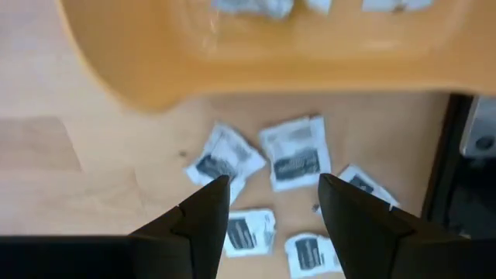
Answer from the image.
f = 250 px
Lining up with the yellow bin seen at x=256, y=53 — what's the left/right and up/down move for the gripper, in inches? Roughly is fine.
Answer: Left: 0 in; up: 2 in
Find the distance between the yellow bin seen at x=256, y=53 and the camera. In inches, please. Roughly is fine.
Answer: 7 in
